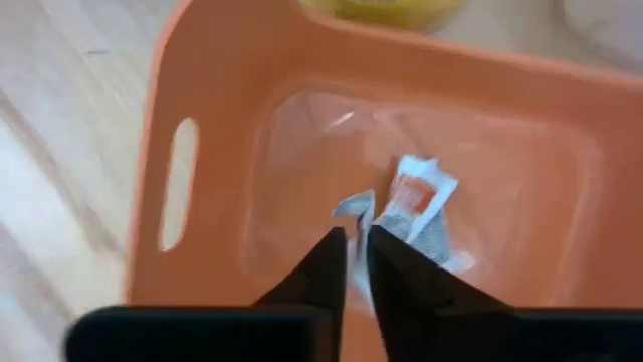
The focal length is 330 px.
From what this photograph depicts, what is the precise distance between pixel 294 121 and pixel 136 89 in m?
0.087

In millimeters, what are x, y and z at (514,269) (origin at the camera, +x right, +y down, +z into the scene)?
(100, 46, 169)

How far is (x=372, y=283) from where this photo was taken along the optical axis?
96 millimetres

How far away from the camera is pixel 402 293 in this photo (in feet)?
0.231

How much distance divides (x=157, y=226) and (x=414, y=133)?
12.3 centimetres

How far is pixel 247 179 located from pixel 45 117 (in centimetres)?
11.7

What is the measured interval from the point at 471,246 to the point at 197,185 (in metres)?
0.137

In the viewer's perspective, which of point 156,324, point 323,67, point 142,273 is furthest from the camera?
point 323,67

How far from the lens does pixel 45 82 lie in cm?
17.3

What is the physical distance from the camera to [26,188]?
180 mm

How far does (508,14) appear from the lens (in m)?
0.157

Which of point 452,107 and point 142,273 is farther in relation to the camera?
point 452,107

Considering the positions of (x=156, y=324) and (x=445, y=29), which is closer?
(x=156, y=324)

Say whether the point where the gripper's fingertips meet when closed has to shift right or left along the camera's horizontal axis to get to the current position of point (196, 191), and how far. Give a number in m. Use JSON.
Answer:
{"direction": "left", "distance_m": 0.060}

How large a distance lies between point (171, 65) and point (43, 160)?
140mm

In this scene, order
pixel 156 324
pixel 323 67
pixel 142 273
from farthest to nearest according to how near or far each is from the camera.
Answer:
pixel 323 67
pixel 142 273
pixel 156 324

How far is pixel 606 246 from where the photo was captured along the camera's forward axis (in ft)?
0.519

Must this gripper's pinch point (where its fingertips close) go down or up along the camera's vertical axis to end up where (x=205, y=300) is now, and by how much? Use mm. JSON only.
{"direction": "down", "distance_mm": 34}

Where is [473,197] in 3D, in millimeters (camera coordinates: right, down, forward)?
(77, 8, 166)

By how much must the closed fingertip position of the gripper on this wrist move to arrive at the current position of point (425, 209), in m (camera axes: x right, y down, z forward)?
(0.041, -0.005, 0.054)

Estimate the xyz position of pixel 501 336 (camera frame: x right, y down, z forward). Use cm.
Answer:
(2.1, 1.8, 3.7)

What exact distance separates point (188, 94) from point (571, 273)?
19.8 cm

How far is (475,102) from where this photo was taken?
0.158 m

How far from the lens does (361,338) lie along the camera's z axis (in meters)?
0.172

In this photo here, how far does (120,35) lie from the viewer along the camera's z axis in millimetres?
169

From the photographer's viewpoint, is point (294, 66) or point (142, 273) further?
point (294, 66)

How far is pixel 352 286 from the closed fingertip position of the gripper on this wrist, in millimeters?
72
